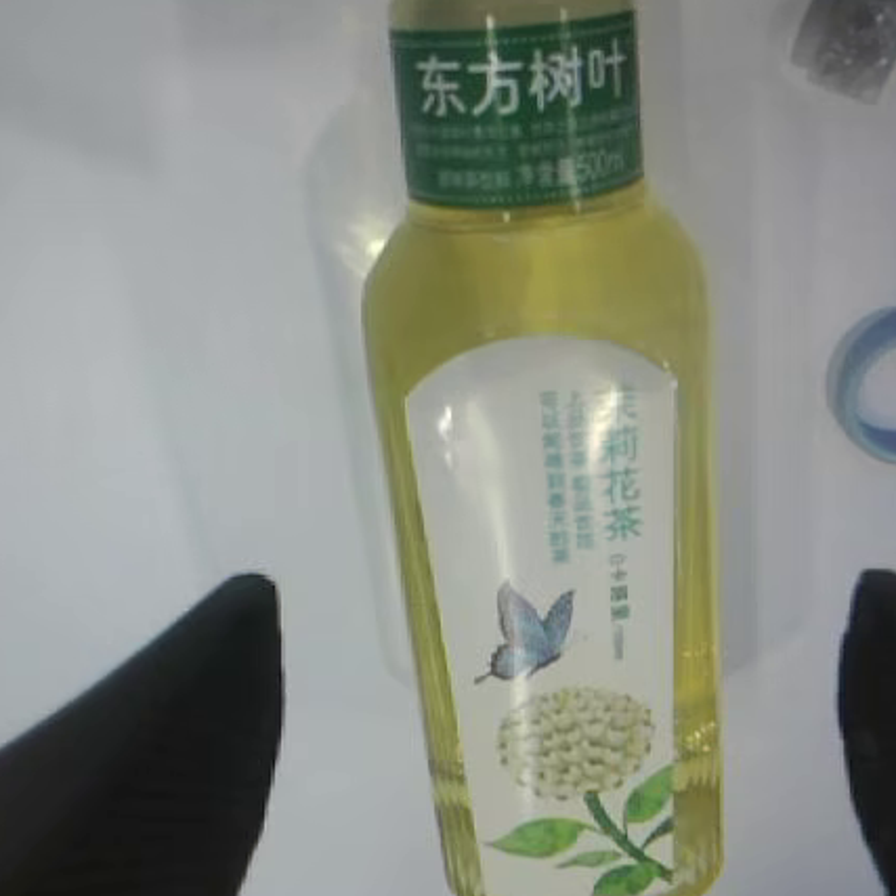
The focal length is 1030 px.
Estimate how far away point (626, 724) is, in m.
0.185
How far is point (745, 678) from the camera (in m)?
0.261
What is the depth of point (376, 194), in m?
0.209
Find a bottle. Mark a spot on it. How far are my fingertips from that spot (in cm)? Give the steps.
Where the fingertips would meet: at (563, 644), depth ≈ 12.0 cm
Bottle: at (536, 292), depth ≈ 15.8 cm
Forward = object depth − fingertip depth = 15.8 − 12.0 = 3.8 cm
Right of the fingertips ≈ -0.3 cm
Down from the fingertips ≈ -4.4 cm
Straight-line distance = √(forward² + right² + down²) = √(3.8² + (-0.3)² + (-4.4)²) = 5.8 cm
